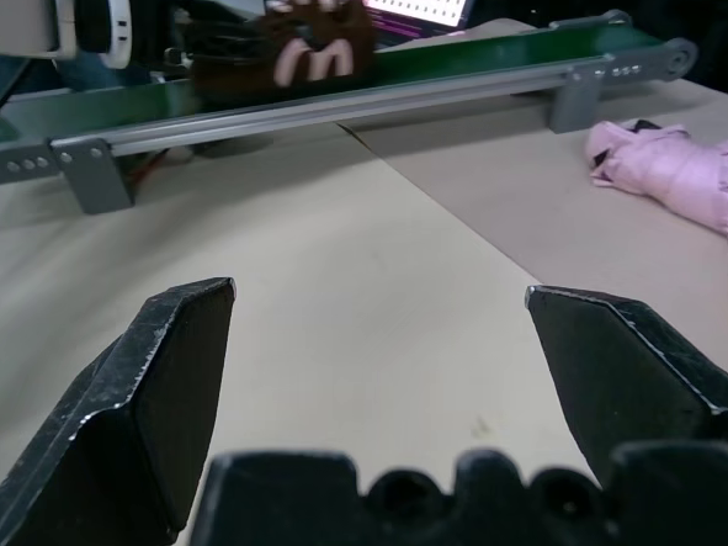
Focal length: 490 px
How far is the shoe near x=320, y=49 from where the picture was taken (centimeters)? 39.4 cm.
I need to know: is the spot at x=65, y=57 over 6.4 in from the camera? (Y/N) Y.
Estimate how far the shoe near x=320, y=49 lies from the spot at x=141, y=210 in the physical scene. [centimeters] 21.5 cm.
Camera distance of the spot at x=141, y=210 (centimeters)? 43.8 cm.
